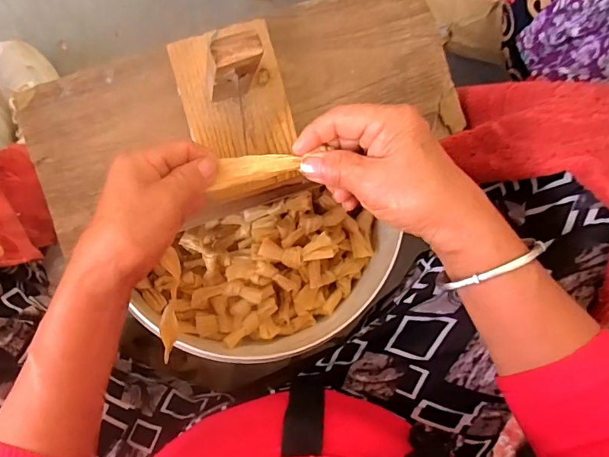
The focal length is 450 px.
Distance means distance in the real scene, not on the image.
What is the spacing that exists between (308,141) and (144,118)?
16.9 cm

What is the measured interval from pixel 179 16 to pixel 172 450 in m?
0.67

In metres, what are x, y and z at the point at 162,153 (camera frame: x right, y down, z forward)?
(-0.100, -0.051, 0.303)

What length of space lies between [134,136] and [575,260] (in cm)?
36.4

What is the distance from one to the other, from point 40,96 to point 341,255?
33.6cm

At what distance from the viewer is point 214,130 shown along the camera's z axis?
39.1cm

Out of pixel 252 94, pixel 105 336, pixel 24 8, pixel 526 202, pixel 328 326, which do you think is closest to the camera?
pixel 105 336

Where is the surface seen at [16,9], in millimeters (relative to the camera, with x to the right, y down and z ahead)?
(-472, -355, 697)

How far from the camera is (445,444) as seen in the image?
1.345ft

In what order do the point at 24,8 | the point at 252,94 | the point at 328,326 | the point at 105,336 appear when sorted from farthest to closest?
the point at 24,8 → the point at 328,326 → the point at 252,94 → the point at 105,336

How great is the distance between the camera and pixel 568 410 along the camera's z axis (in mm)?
309

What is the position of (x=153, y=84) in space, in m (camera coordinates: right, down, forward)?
(-0.143, -0.132, 0.410)

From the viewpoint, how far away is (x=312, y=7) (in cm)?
44.1

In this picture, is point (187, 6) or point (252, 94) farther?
point (187, 6)

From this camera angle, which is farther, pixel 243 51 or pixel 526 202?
pixel 526 202

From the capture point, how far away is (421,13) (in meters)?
0.46

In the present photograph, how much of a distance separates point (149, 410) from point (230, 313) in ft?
0.42

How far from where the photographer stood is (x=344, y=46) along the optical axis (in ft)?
1.46

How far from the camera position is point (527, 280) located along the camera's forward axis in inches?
11.84

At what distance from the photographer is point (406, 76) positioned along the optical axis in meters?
0.45

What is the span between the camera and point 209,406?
1.451 ft

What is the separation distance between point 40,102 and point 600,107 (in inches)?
17.15

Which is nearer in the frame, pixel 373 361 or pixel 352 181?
pixel 352 181
